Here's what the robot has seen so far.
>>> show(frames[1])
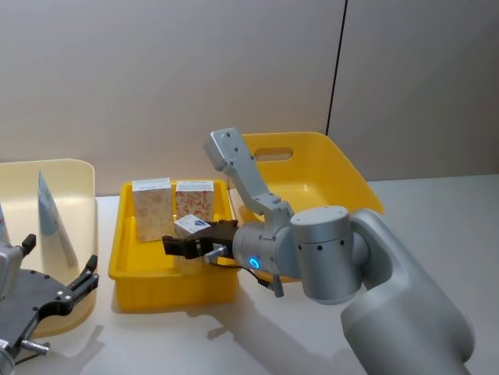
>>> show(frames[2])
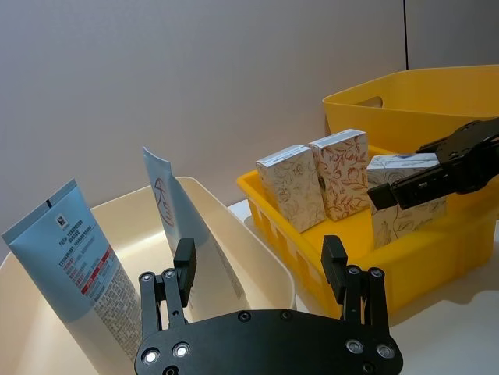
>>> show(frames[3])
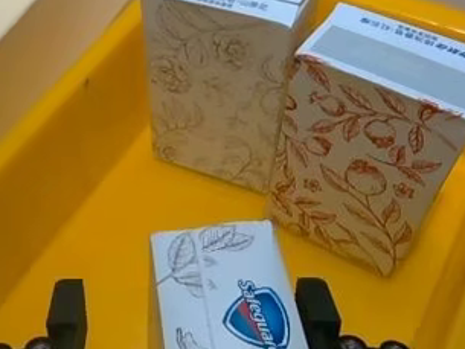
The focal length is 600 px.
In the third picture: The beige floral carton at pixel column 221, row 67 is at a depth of 9 inches.
